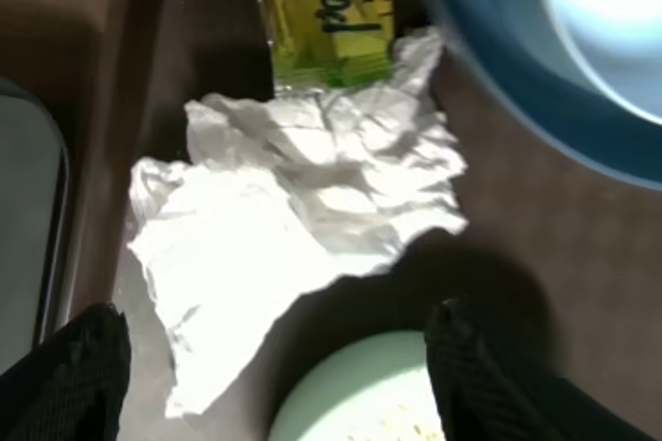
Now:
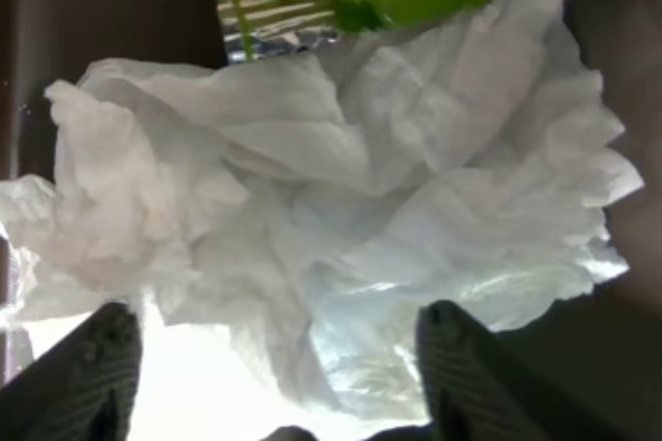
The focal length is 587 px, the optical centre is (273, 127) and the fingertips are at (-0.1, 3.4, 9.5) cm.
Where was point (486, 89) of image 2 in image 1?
[391, 119]
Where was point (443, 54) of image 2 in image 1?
[370, 102]
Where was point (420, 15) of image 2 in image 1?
[359, 82]
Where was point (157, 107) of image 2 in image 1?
[237, 118]
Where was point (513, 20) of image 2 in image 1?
[403, 88]
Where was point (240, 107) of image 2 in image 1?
[277, 120]
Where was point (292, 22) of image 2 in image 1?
[304, 82]
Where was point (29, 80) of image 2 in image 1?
[166, 97]
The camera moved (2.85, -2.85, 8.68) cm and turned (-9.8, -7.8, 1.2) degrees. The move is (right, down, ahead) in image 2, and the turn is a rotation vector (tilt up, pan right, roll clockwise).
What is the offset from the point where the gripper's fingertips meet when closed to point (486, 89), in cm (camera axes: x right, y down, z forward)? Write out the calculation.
Match in image 1: (391, 119)
Lens distortion: small
With the camera's turn undone = (391, 119) rotated by (9.8, 7.8, -1.2) degrees = (479, 11)
Parallax in y = 11 - 89 = -78 px
Pixels from centre = 11 - 127 = -116 px
Depth = (focal length * move down - pixels from centre * move ahead) / parallax = (587 * (-2.85) - (-116) * 8.68) / (-78) = (-1672.95 - (-1006.88)) / (-78) = -666.07 / (-78) = 8.5 cm
Right of the camera = (x - centre x) * depth / focal length = (486 - 273) * 8.5 / 587 = 3.1 cm
Down from the camera = (y - centre y) * depth / focal length = (89 - 127) * 8.5 / 587 = -0.6 cm
Offset = (right, down, depth) - fingertips = (3.1, -0.6, 8.5) - (-0.1, 3.4, 9.5) = (3.2, -4.0, -1.0) cm
Between the fingers? no
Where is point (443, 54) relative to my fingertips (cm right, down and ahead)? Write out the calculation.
Match in image 1: (370, 102)
Lens distortion: small
With the camera's turn undone = (370, 102) rotated by (9.8, 7.8, -1.2) degrees = (456, -6)
Parallax in y = -6 - 54 = -60 px
Pixels from centre = -6 - 127 = -133 px
Depth = (focal length * move down - pixels from centre * move ahead) / parallax = (587 * (-2.85) - (-133) * 8.68) / (-60) = (-1672.95 - (-1154.44)) / (-60) = -518.51 / (-60) = 8.6 cm
Right of the camera = (x - centre x) * depth / focal length = (443 - 273) * 8.6 / 587 = 2.5 cm
Down from the camera = (y - centre y) * depth / focal length = (54 - 127) * 8.6 / 587 = -1.1 cm
Offset = (right, down, depth) - fingertips = (2.5, -1.1, 8.6) - (-0.1, 3.4, 9.5) = (2.6, -4.5, -0.9) cm
Between the fingers? no
